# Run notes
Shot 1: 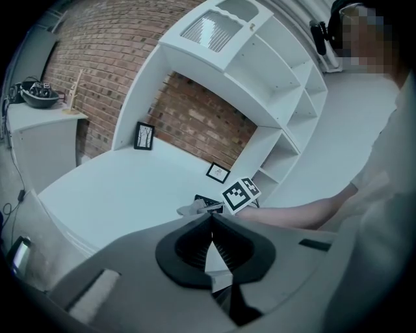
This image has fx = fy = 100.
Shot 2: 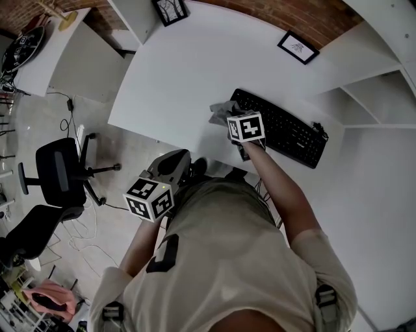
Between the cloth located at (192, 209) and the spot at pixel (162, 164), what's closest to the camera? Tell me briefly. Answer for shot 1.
Should be the cloth located at (192, 209).

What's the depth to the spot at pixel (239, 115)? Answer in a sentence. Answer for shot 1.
I'd estimate 68.7 centimeters.

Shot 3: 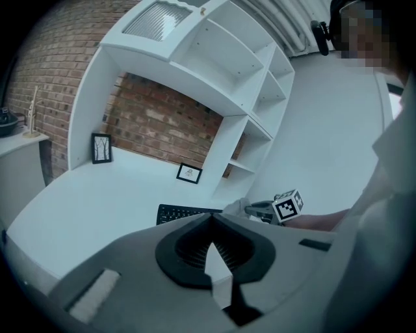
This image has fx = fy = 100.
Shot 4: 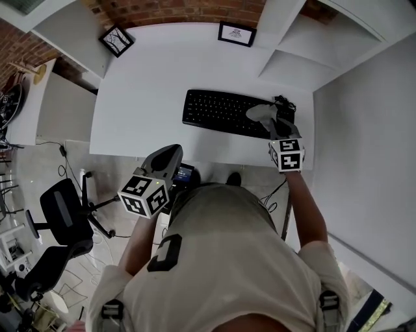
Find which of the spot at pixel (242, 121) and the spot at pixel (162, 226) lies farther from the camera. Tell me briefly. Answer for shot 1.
Looks like the spot at pixel (242, 121).

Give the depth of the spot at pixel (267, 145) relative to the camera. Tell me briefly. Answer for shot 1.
Around 52.0 centimeters.

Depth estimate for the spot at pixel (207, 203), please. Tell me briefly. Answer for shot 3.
Looks like 51.4 centimeters.

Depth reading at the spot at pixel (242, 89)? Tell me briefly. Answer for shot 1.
Around 35.1 centimeters.

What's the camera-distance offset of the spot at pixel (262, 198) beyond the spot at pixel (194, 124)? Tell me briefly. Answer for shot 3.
By about 22.9 centimeters.

